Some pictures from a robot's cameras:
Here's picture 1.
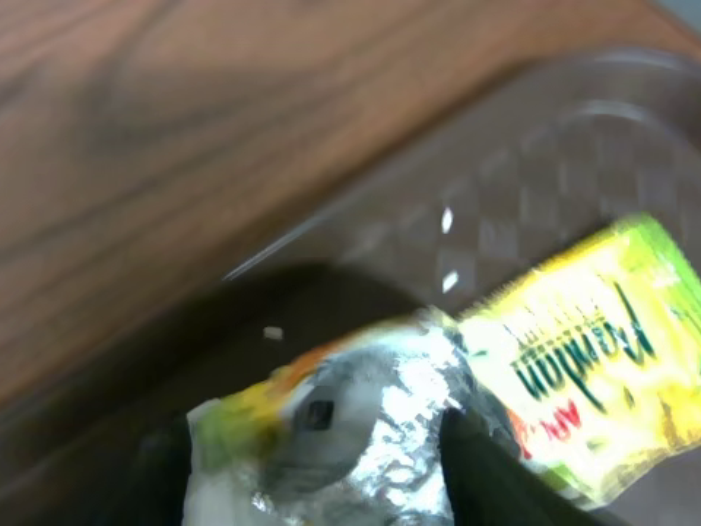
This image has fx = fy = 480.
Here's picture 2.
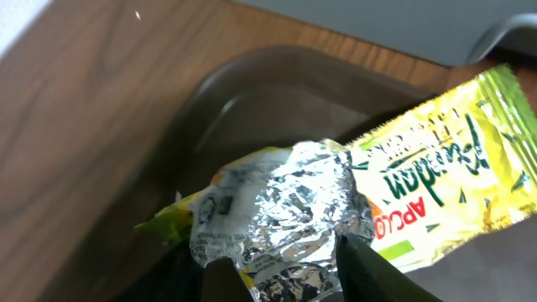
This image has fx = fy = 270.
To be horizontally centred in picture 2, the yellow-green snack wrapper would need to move left.
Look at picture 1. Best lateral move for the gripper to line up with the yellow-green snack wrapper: right.
